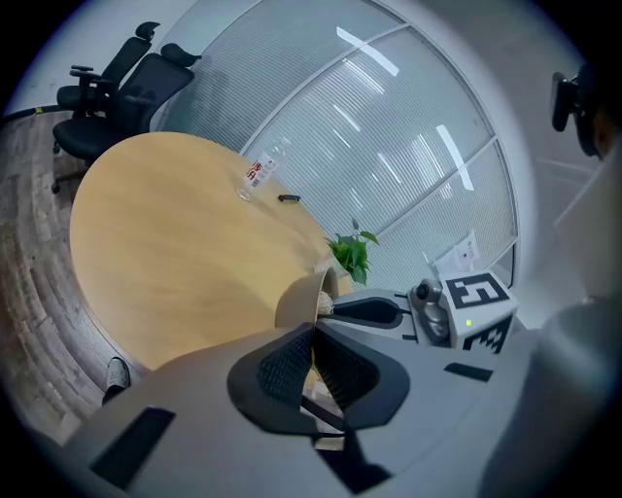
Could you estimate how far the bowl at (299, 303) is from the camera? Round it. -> 12 centimeters
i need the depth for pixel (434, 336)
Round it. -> 9 centimeters
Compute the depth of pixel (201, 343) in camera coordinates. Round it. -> 15 centimeters
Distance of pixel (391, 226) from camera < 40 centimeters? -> No
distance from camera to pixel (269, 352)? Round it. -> 7 centimeters
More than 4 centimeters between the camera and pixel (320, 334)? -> Yes
